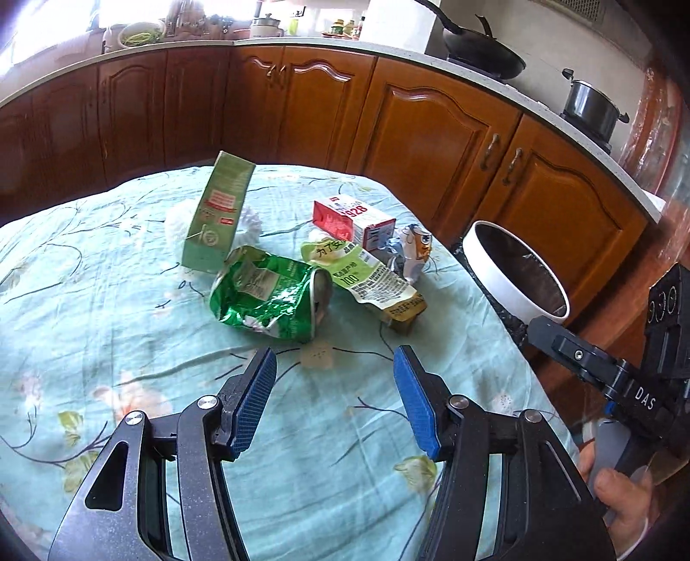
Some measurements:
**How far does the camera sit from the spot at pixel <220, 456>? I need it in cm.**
It's 6.1 cm away.

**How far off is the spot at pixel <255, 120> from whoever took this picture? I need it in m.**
I'd estimate 1.047 m.

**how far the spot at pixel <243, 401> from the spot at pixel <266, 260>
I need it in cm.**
Roughly 14.0 cm.

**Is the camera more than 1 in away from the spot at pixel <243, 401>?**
yes

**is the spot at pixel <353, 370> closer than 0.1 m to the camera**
no

